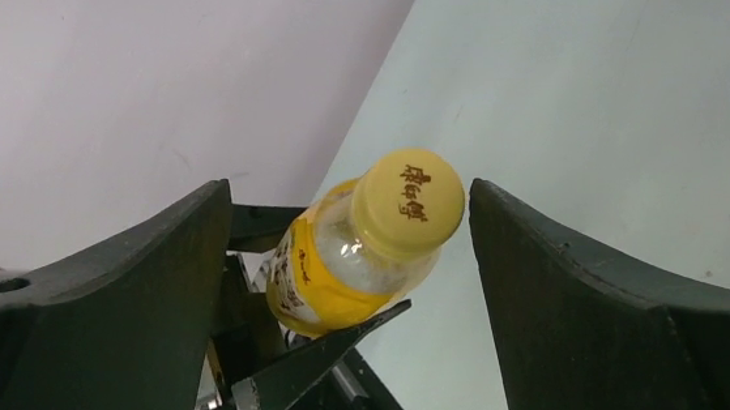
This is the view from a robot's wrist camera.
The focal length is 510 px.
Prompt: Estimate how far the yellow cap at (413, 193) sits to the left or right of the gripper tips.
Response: 0.019 m right, approximately.

